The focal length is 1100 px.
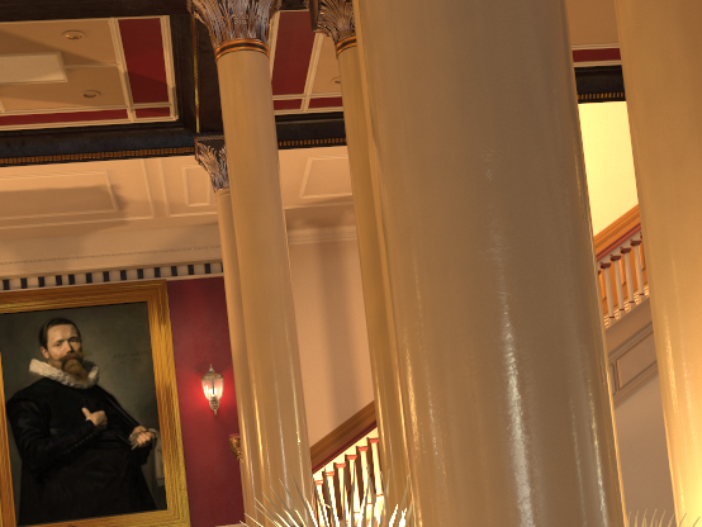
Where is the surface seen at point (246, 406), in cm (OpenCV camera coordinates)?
(-97, 134, 1039)

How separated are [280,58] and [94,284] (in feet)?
20.7

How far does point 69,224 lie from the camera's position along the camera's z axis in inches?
578

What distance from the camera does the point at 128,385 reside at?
15.1 m

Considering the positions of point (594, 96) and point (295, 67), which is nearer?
point (295, 67)

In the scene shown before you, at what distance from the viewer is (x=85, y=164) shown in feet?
41.2

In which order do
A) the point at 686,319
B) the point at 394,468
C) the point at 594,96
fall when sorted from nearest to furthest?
1. the point at 686,319
2. the point at 394,468
3. the point at 594,96

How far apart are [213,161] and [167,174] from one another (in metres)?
2.46

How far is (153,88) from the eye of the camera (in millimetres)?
10472

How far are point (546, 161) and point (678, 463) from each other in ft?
4.06

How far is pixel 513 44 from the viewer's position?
180 centimetres

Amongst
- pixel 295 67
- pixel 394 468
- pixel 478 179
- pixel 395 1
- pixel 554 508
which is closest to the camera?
pixel 554 508

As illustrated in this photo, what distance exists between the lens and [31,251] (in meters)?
15.0

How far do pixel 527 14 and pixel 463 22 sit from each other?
11cm

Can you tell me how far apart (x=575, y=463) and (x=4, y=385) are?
14240 millimetres

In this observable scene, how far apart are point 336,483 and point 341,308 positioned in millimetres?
2517

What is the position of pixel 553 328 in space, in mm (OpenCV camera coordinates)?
(314, 100, 1700)

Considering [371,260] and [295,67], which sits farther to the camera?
[295,67]

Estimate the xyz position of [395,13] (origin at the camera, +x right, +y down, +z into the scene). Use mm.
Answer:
(68, -391, 1857)

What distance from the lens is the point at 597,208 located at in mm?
16844

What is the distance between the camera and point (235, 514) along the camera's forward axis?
48.8ft

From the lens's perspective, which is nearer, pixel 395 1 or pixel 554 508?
pixel 554 508

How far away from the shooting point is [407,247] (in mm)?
1800
